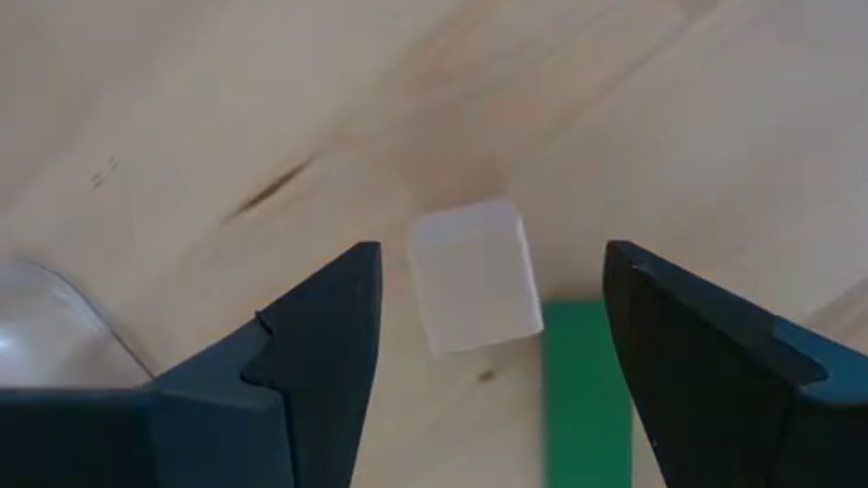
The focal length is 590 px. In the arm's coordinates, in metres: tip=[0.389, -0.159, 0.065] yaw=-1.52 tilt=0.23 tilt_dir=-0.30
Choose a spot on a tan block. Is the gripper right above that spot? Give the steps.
Tan block: pixel (475, 272)
Spot straight below the gripper: (445, 198)
Error right in the picture ≈ 0.007 m
Error up in the picture ≈ -0.018 m
Picture right, in the arm's axes = (cos(yaw), sin(yaw)) = (cos(-1.52), sin(-1.52)) = (0.051, -0.999)
Picture up, in the arm's axes = (-sin(yaw), cos(yaw)) = (0.999, 0.051)
Move = error right × picture right + error up × picture up = 0.007 × (0.051, -0.999) + (-0.018) × (0.999, 0.051) = (-0.018, -0.008) m
Target = tip + move = (0.389, -0.159) + (-0.018, -0.008) = (0.371, -0.167) m
Length of the move = √((-0.018)² + (-0.008)²) = 0.01970 m
Lined up (within 0.02 m)? 0.01970 < 0.02, so yes
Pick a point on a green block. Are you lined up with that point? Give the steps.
Green block: pixel (588, 399)
Spot straight below the gripper: (445, 198)
Error right in the picture ≈ 0.046 m
Error up in the picture ≈ -0.065 m
Picture right, in the arm's axes = (cos(yaw), sin(yaw)) = (cos(-1.52), sin(-1.52)) = (0.051, -0.999)
Picture up, in the arm's axes = (-sin(yaw), cos(yaw)) = (0.999, 0.051)
Move = error right × picture right + error up × picture up = 0.046 × (0.051, -0.999) + (-0.065) × (0.999, 0.051) = (-0.063, -0.049) m
Target = tip + move = (0.389, -0.159) + (-0.063, -0.049) = (0.326, -0.208) m
Length of the move = √((-0.063)² + (-0.049)²) = 0.080 m
Lined up (within 0.02 m)? 0.080 ≥ 0.02, so no
